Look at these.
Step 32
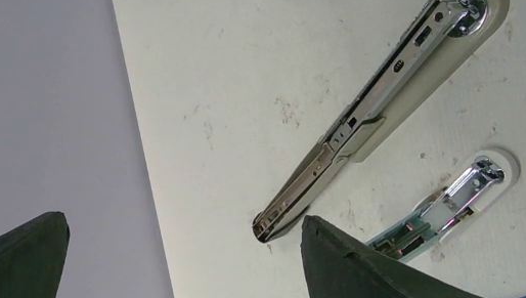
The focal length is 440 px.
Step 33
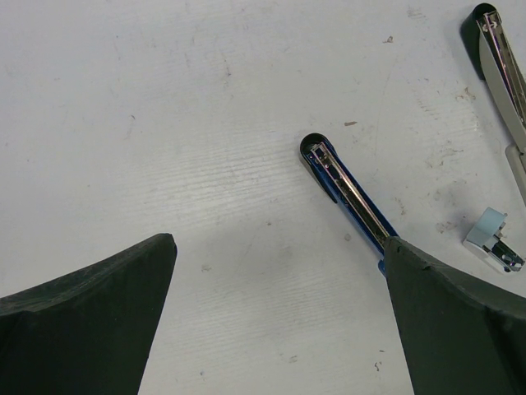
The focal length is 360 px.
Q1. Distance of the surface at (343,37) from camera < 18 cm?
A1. no

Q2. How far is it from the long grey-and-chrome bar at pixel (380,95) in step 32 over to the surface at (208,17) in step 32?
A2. 25.6 cm

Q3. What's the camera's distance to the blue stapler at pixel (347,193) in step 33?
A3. 31.3 cm

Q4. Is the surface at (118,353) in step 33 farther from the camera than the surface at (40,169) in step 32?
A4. no

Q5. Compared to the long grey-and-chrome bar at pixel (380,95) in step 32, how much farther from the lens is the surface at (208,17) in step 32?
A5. 18.4 cm

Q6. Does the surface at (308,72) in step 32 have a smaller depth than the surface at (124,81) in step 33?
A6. no

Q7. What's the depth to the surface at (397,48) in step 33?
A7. 34.3 cm

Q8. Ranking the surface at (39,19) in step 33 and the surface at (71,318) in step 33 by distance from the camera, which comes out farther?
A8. the surface at (39,19) in step 33

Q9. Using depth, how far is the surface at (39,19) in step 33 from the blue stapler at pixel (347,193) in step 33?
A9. 31.9 cm

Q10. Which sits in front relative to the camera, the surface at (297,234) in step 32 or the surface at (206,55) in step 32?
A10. the surface at (297,234) in step 32

